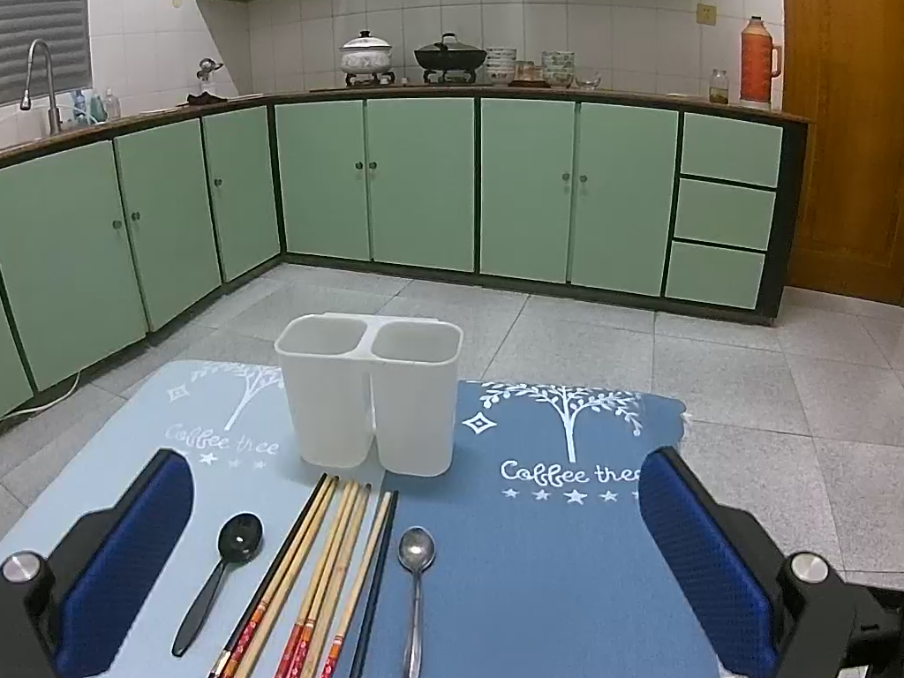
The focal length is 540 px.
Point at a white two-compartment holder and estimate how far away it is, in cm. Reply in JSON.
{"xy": [372, 395], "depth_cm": 44.7}
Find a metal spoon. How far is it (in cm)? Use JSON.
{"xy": [413, 611], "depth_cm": 33.3}
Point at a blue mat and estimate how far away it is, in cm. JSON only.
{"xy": [548, 655], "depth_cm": 29.5}
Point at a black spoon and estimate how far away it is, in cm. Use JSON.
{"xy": [240, 538], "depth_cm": 38.1}
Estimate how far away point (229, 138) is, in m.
2.029
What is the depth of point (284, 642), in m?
0.307
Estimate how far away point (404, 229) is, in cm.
221.0
